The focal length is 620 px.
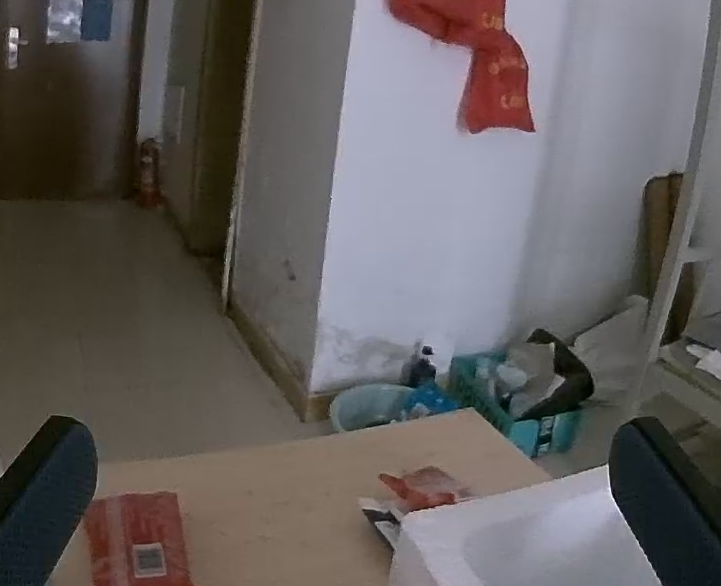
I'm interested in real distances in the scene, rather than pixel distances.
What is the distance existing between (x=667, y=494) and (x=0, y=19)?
401.7 cm

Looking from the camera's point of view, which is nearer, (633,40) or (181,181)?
(633,40)

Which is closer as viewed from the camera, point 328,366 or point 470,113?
point 470,113

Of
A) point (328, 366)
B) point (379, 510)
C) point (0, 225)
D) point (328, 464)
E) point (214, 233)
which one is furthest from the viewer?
point (0, 225)

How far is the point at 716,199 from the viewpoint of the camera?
85.03 inches

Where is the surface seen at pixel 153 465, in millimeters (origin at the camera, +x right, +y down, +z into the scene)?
(-182, 156, 513)

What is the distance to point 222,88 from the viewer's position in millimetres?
2538

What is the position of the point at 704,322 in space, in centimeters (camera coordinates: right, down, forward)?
(98.5, 10.1, 157.4)

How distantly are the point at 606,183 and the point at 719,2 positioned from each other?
0.979 metres

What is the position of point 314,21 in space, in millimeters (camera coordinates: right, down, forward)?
(-133, -784, 1662)

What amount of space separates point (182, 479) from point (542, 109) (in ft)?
5.529

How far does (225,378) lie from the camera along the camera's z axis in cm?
205.9

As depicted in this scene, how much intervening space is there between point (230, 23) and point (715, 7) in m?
1.952

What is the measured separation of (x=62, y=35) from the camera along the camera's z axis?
322.0 cm

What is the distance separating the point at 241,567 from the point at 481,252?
162.5cm

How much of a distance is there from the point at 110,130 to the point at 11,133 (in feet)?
2.148

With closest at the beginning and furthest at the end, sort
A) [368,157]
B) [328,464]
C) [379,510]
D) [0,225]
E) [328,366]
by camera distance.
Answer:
1. [379,510]
2. [328,464]
3. [368,157]
4. [328,366]
5. [0,225]

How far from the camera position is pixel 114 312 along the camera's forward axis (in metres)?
2.361

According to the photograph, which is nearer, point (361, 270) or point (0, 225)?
point (361, 270)

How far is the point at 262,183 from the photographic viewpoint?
6.908 ft

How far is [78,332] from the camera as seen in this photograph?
85.70 inches

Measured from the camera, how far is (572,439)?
184.7 centimetres

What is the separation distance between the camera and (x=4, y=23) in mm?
3015
